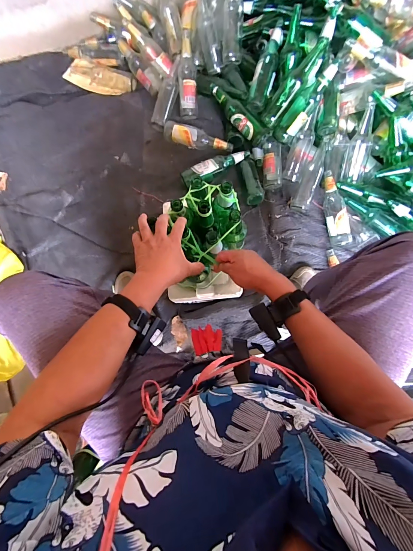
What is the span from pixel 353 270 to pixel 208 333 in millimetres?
303

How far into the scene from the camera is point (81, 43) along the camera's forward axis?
1081 mm

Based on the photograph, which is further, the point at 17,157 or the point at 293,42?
the point at 17,157

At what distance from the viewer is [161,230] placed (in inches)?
20.61

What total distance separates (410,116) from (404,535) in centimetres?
106.3

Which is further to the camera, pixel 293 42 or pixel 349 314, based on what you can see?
pixel 293 42

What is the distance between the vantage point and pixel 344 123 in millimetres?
903

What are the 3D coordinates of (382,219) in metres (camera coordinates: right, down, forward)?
(0.624, -0.200, 0.940)

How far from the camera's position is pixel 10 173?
997 millimetres

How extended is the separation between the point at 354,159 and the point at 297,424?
98.1 centimetres

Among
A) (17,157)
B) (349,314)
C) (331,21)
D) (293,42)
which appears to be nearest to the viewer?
(349,314)

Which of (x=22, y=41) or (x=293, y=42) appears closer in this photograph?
(x=293, y=42)

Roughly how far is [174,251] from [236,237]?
0.231 meters

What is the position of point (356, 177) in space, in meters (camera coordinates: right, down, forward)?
(0.534, -0.350, 0.947)

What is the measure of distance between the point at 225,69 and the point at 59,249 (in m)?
0.876

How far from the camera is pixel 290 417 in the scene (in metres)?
0.257

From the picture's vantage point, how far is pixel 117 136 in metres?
1.032

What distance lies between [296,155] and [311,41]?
0.356 meters

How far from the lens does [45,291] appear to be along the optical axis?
411mm

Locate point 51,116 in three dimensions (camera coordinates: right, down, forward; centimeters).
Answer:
(-60.7, -62.1, 104.0)

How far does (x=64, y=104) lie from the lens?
3.488ft

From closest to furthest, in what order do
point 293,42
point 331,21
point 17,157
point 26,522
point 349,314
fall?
point 26,522, point 349,314, point 331,21, point 293,42, point 17,157

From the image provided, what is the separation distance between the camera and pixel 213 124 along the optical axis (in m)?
1.043
